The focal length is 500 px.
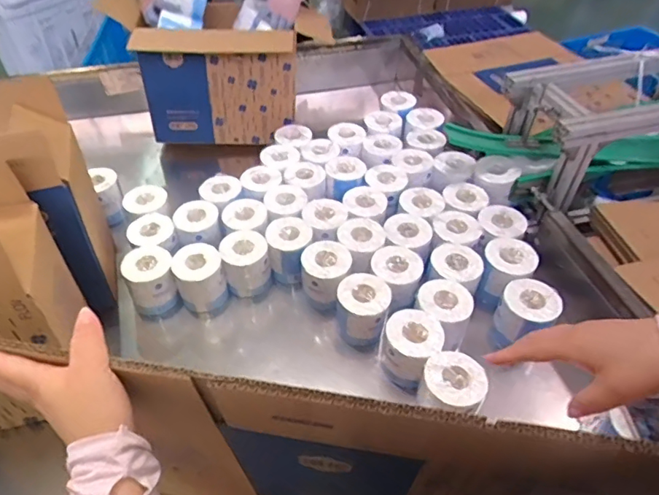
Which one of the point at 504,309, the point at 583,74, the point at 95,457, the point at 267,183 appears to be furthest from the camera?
the point at 583,74

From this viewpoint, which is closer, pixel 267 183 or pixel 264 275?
pixel 264 275

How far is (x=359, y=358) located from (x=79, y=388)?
70.8 centimetres

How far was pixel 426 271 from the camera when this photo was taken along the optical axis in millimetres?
1024

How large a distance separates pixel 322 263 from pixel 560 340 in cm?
60.4

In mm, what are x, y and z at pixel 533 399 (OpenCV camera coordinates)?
(374, 281, 960)

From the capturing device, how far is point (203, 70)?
4.254ft

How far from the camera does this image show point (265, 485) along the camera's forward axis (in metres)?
0.639

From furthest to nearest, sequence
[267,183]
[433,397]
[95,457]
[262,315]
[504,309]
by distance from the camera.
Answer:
[267,183], [262,315], [504,309], [433,397], [95,457]

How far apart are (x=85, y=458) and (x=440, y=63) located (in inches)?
92.14

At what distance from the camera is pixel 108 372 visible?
1.147 ft

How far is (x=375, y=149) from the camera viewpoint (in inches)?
52.79

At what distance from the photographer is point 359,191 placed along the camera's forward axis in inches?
46.54

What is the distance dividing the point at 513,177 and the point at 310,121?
0.905 metres

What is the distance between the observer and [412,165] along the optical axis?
1300 mm

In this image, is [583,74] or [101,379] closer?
[101,379]

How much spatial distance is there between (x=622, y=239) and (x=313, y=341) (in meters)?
0.757

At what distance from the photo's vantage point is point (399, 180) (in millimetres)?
1227

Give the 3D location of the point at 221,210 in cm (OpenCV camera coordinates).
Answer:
(-24.6, -8.3, 111.6)

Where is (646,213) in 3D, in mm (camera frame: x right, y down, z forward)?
(733, -79, 1227)

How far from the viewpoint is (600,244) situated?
1204 mm

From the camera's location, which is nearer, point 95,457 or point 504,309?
point 95,457

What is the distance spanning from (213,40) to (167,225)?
1.637 feet
